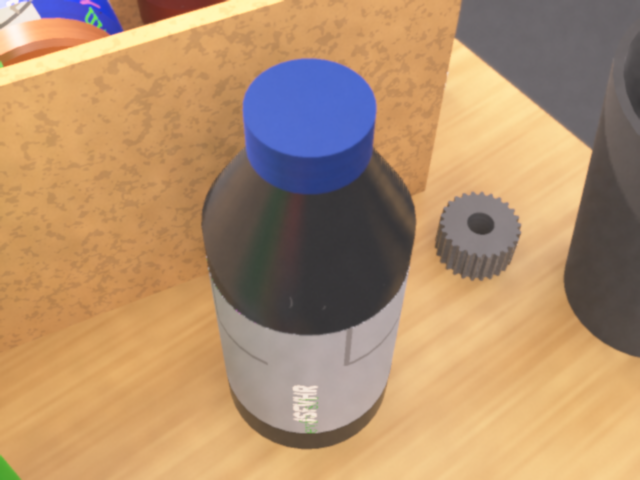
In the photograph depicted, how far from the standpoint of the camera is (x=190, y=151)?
0.877 ft

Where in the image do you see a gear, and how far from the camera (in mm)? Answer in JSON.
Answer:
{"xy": [476, 248], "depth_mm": 314}

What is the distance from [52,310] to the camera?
30.0 cm

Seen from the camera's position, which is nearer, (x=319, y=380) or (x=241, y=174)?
(x=241, y=174)

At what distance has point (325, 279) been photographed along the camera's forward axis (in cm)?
20.5

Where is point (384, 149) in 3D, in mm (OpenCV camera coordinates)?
(24, -34, 314)

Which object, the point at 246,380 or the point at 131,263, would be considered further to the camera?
the point at 131,263

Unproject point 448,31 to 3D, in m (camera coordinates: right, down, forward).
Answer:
(0.042, -0.068, 0.278)

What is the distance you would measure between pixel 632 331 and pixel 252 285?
152 mm

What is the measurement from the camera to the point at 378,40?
266mm

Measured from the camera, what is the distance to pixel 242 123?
0.880 feet

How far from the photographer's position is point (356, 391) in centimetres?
25.8

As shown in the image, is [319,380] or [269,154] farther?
[319,380]

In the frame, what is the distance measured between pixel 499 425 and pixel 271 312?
0.390 ft

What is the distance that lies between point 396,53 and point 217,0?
0.137 m

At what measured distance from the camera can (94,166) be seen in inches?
9.98

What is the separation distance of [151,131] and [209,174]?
0.033 m

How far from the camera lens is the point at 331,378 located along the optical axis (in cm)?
24.3
